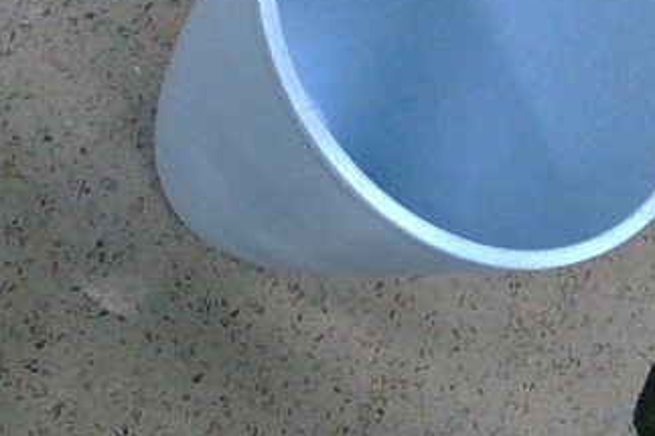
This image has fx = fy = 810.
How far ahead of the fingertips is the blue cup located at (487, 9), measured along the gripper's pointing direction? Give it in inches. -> Along where the gripper points, the separation between its tips and the blue cup located at (487, 9) is 3.5 in.
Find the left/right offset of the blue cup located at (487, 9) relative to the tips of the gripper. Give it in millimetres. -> The horizontal offset in the image from the tool tip to the blue cup located at (487, 9) is 46 mm right.
